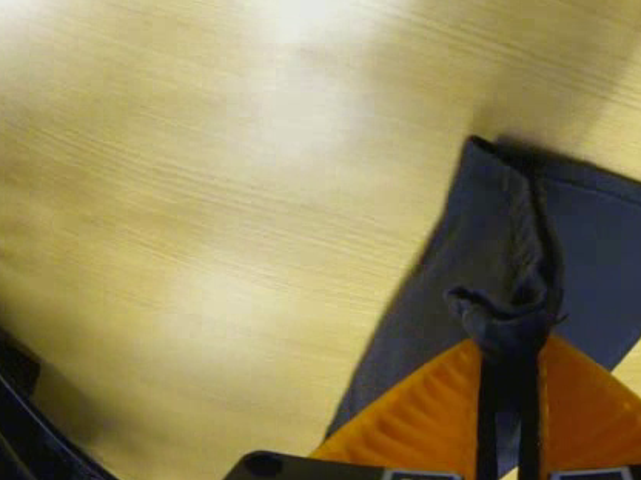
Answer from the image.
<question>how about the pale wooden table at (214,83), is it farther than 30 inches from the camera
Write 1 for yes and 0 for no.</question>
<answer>0</answer>
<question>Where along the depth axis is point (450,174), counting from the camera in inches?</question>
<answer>roughly 10.5 inches</answer>
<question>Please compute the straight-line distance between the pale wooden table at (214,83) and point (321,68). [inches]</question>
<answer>roughly 2.6 inches</answer>
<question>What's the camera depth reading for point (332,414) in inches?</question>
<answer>roughly 17.2 inches</answer>
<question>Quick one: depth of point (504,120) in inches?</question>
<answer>roughly 9.5 inches</answer>
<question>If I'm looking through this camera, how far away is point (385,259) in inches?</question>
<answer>roughly 12.4 inches</answer>
